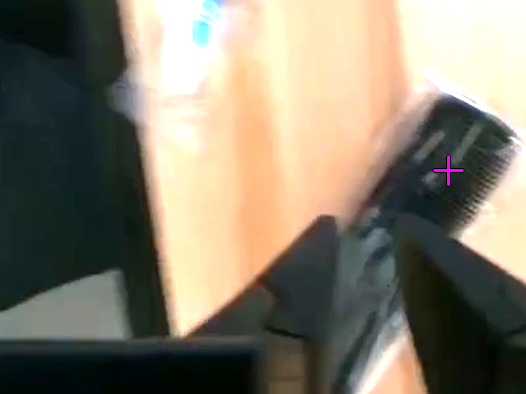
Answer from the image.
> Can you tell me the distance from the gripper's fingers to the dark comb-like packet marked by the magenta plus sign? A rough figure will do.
3 cm
